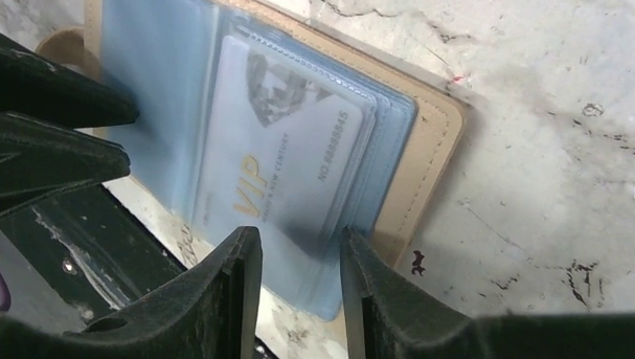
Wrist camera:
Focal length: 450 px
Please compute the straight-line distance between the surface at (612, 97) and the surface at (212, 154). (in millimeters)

approx 128mm

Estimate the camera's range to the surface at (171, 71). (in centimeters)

About 17.0cm from the camera.

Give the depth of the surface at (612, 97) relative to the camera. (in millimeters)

Somewhere near 103mm.

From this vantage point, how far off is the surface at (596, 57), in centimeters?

It's 10.2cm away.

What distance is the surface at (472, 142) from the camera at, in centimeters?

I'd estimate 12.4cm.

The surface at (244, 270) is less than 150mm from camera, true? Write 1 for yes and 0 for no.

1

